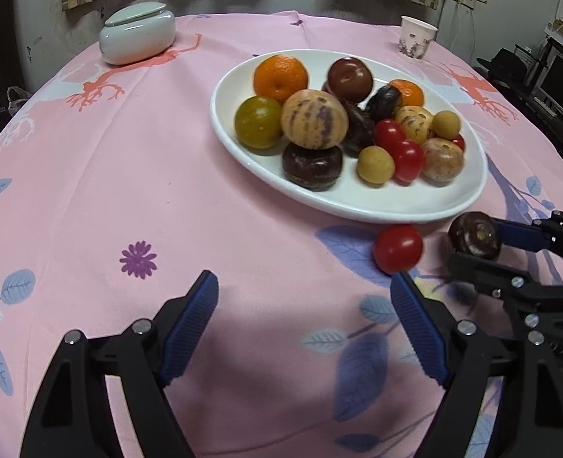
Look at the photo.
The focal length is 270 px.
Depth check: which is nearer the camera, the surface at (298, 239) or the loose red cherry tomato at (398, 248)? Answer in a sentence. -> The nearer to the camera, of the surface at (298, 239) and the loose red cherry tomato at (398, 248), is the loose red cherry tomato at (398, 248).
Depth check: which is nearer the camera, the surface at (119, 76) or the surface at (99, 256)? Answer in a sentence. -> The nearer to the camera, of the surface at (119, 76) and the surface at (99, 256), is the surface at (99, 256).
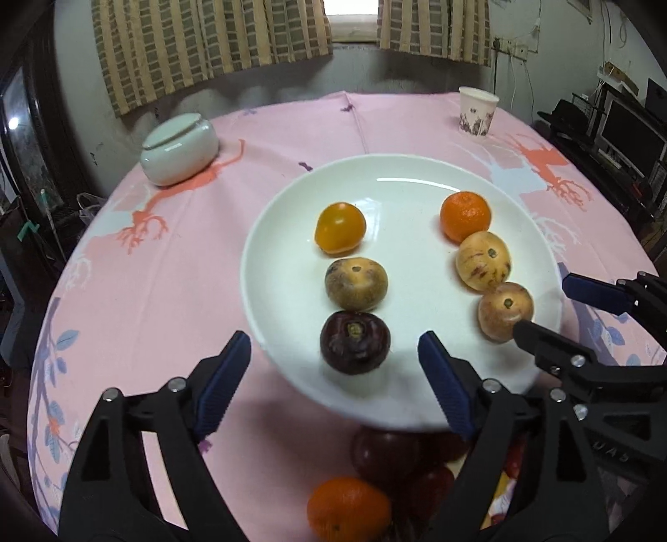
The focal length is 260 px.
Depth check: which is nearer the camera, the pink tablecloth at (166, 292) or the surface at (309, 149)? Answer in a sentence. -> The nearer to the camera, of the pink tablecloth at (166, 292) and the surface at (309, 149), is the pink tablecloth at (166, 292).
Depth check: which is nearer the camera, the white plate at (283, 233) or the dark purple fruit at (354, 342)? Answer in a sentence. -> The nearer to the camera, of the white plate at (283, 233) and the dark purple fruit at (354, 342), is the dark purple fruit.
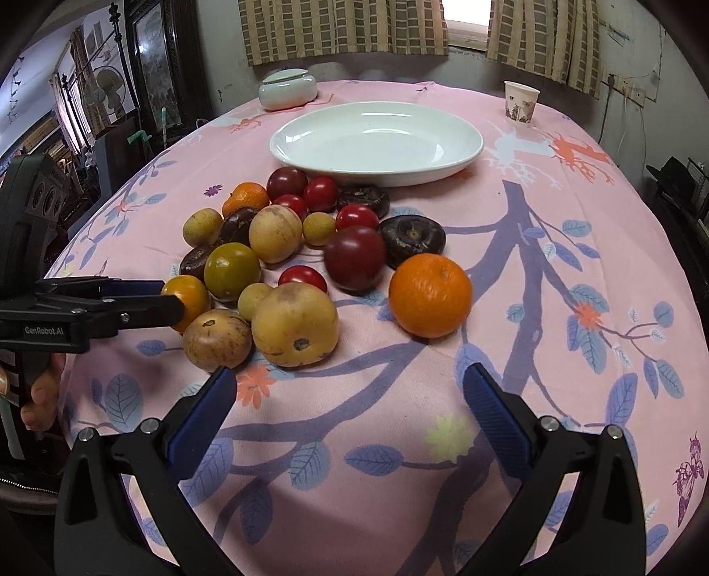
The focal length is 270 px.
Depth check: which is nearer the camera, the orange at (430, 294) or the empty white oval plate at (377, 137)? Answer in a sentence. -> The nearer to the camera, of the orange at (430, 294) and the empty white oval plate at (377, 137), is the orange.
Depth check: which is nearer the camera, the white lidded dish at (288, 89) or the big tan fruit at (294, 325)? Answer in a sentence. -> The nearer to the camera, of the white lidded dish at (288, 89) and the big tan fruit at (294, 325), is the big tan fruit.
